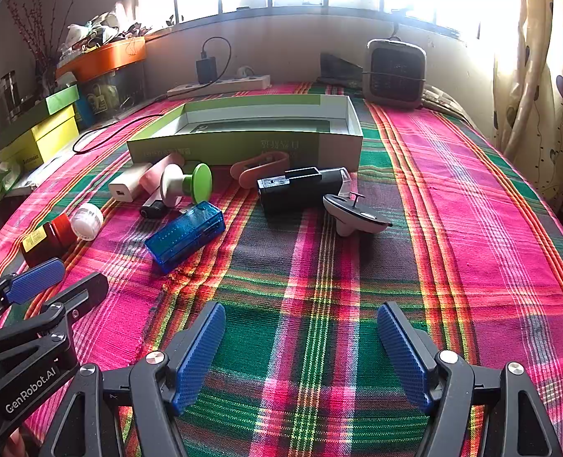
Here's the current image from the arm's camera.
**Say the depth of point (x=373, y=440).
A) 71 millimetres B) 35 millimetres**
A

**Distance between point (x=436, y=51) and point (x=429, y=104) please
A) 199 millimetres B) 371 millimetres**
A

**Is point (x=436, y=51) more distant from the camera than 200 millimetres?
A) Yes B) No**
A

